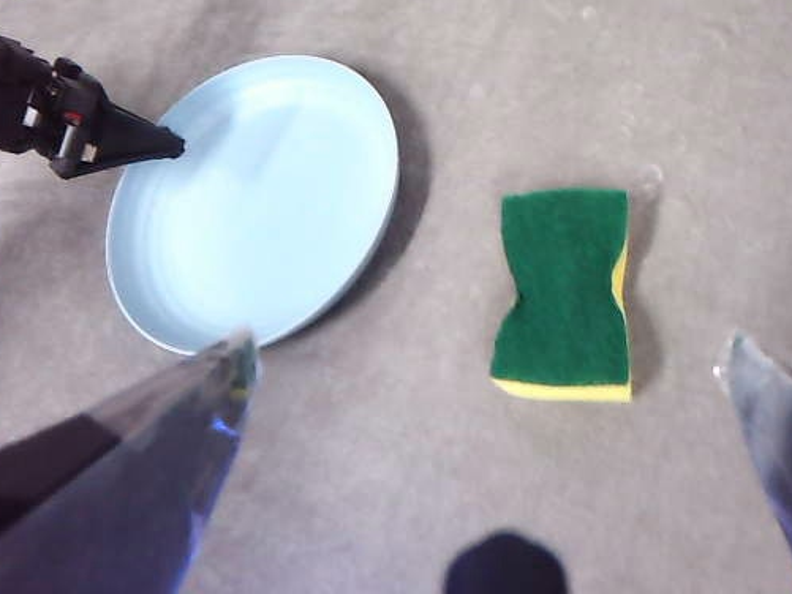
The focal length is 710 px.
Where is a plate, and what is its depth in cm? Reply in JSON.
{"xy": [248, 231], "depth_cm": 45.1}
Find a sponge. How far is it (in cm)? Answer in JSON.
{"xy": [561, 342], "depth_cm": 33.6}
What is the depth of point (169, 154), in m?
0.463
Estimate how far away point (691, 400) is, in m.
0.341
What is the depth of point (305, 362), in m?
0.406
